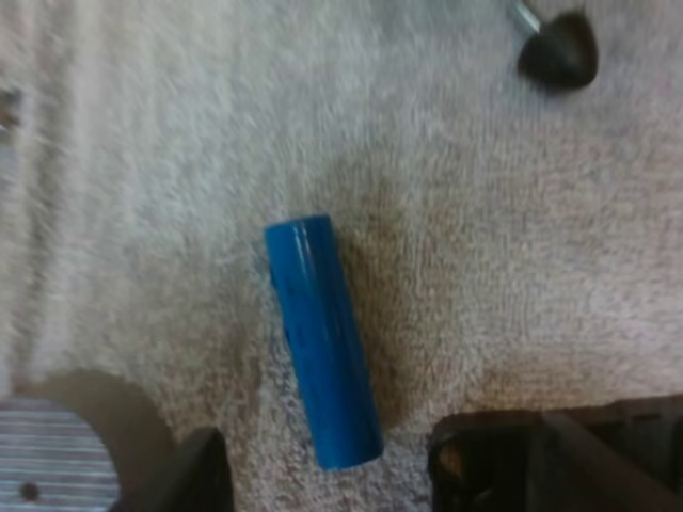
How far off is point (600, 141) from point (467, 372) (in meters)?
0.069

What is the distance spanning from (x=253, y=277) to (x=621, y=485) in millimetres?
123

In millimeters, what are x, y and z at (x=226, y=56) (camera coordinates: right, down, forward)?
(-36, -59, 181)

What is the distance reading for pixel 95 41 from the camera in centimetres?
18.6

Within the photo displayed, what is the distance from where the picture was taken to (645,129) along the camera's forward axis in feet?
0.547

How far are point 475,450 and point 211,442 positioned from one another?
0.268ft

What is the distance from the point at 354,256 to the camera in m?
0.178

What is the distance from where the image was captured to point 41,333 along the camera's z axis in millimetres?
190

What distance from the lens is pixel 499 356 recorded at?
6.81 inches

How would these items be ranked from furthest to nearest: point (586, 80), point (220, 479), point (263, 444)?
point (263, 444) > point (586, 80) > point (220, 479)

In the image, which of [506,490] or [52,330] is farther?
[52,330]

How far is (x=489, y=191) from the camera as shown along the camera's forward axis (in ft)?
0.566

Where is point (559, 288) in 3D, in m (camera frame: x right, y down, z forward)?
(0.054, 0.005, 0.171)

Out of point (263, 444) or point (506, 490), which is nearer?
point (506, 490)

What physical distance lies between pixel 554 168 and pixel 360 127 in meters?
0.052

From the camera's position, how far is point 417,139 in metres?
0.175

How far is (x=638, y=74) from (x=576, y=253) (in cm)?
4.8

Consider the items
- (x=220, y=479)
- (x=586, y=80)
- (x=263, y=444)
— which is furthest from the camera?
(x=263, y=444)

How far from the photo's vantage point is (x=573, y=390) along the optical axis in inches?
6.72

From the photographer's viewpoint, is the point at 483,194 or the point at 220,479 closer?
the point at 220,479

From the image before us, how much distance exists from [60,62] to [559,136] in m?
0.141

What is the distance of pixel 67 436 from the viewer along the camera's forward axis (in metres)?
0.160

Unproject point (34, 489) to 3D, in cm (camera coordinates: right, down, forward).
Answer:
(-7.9, 5.5, 16.2)
